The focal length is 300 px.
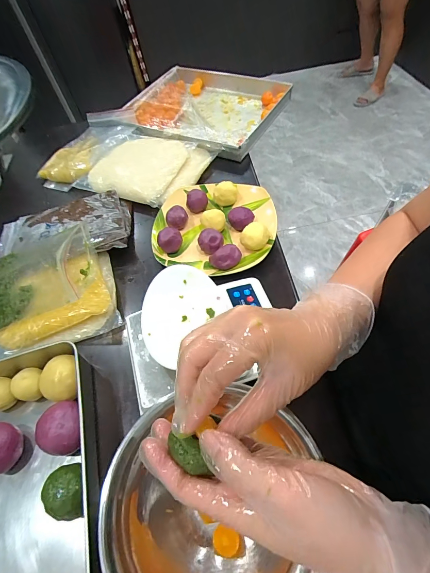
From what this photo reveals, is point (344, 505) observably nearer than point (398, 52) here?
Yes

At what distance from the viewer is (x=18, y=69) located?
131.1 centimetres

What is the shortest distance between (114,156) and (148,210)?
0.599 feet

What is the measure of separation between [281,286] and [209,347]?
0.294m

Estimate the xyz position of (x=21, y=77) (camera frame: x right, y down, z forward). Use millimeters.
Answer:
(-843, -911, 1309)

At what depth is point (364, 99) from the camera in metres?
2.150

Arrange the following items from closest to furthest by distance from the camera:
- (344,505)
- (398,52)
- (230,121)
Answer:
(344,505) → (230,121) → (398,52)

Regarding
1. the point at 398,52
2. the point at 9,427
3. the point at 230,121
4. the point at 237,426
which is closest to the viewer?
the point at 237,426

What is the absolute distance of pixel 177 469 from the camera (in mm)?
209

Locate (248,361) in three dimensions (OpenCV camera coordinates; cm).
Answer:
(2.2, 4.8, 19.3)

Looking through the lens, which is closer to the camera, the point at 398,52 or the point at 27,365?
the point at 27,365

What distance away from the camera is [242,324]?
0.673 feet

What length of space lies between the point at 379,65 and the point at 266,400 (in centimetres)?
286.2

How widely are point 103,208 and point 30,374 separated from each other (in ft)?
1.079

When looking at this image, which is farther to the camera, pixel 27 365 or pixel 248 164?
pixel 248 164

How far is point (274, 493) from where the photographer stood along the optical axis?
0.161 meters

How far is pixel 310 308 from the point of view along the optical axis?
0.830 ft

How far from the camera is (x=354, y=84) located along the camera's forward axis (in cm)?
226.4

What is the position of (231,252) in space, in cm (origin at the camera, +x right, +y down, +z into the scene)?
(2.6, -5.4, 48.2)

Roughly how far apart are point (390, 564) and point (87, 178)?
2.414 feet

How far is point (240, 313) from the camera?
0.215 metres

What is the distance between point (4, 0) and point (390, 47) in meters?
2.508

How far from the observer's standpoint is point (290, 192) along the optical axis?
5.678 ft
